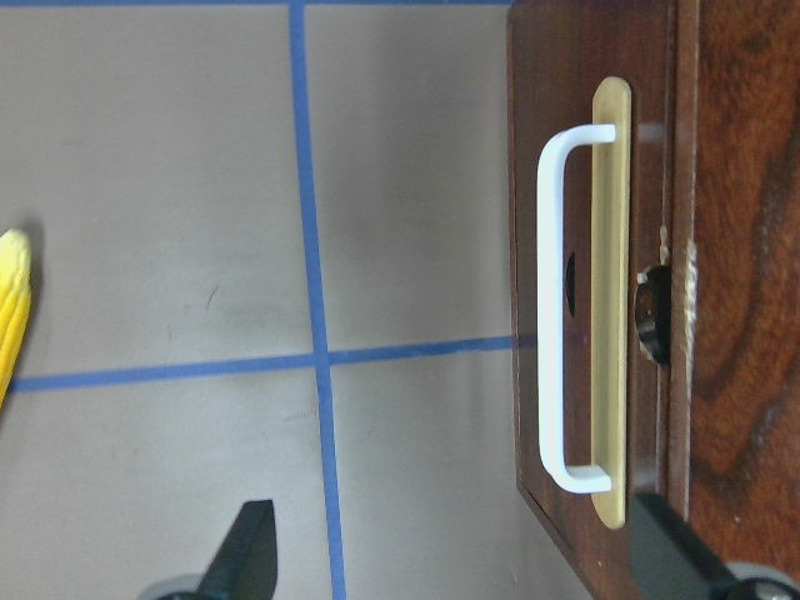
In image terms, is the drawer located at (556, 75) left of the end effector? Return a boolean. false
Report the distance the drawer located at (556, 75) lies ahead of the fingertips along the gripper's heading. Something like 17.6 centimeters.
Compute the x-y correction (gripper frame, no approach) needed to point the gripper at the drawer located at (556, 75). The gripper should go 7.0 centimeters to the right and 16.3 centimeters up.
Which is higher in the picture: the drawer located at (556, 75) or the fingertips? The drawer located at (556, 75) is higher in the picture.
